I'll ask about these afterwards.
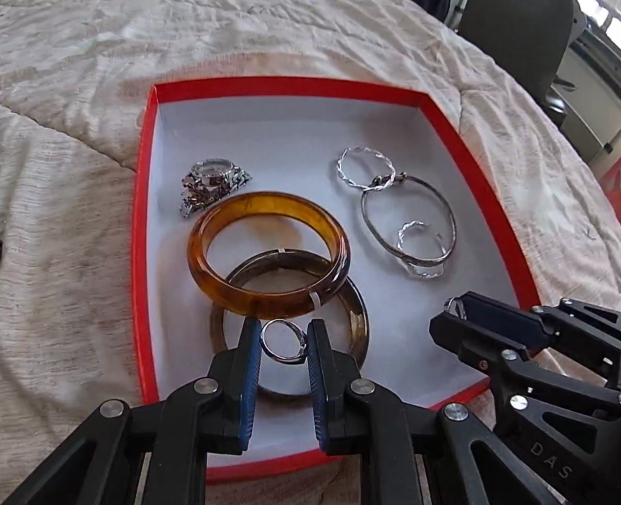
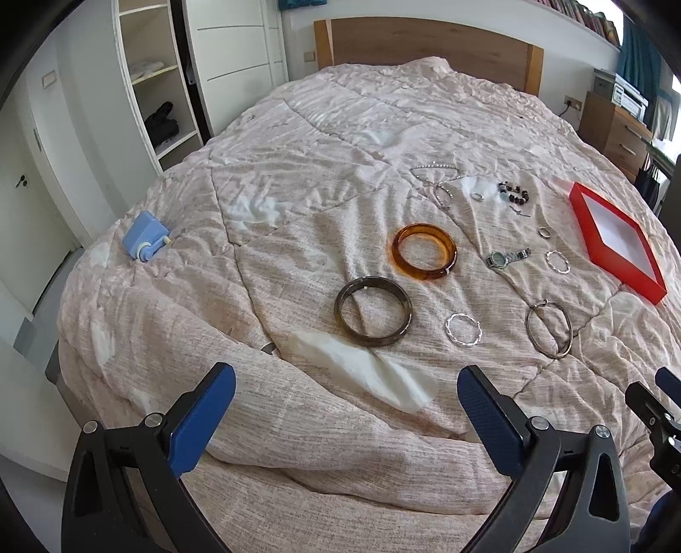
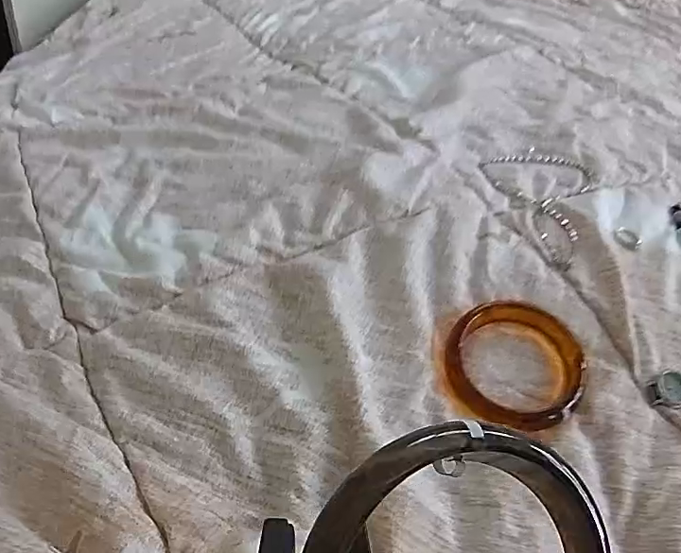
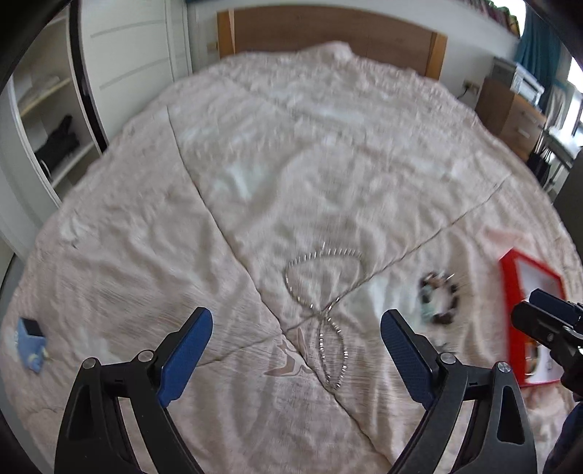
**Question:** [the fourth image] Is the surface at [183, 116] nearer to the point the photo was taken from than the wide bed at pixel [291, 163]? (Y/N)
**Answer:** N.

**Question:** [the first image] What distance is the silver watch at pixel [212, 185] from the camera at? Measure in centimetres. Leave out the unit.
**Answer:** 15.4

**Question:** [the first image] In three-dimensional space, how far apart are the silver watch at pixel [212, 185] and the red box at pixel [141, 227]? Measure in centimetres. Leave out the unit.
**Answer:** 5.0

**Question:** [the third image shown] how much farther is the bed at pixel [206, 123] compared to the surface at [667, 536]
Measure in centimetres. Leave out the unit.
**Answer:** 23.1

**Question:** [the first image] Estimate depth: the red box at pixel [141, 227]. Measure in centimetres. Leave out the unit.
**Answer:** 11.5

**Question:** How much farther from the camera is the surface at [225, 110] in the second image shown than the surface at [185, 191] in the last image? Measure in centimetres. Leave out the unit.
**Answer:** 67.3

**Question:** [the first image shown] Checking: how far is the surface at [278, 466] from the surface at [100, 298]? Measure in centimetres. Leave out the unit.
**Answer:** 10.8

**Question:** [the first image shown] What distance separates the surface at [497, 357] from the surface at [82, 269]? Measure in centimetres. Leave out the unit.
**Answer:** 19.7

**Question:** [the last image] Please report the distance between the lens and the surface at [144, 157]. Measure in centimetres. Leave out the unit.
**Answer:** 39.7

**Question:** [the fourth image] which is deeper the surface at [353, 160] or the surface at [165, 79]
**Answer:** surface at [165, 79]

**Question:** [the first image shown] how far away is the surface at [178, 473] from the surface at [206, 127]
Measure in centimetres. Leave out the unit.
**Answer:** 19.4

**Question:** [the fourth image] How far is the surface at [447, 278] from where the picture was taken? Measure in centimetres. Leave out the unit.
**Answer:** 22.6

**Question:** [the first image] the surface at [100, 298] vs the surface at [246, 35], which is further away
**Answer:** surface at [246, 35]

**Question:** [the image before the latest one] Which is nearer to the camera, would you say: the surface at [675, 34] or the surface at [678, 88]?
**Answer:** surface at [678, 88]

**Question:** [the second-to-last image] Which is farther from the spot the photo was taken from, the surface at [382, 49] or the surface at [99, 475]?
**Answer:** surface at [382, 49]

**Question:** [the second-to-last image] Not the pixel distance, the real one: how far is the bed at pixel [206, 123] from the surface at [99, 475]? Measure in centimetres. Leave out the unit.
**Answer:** 31.0

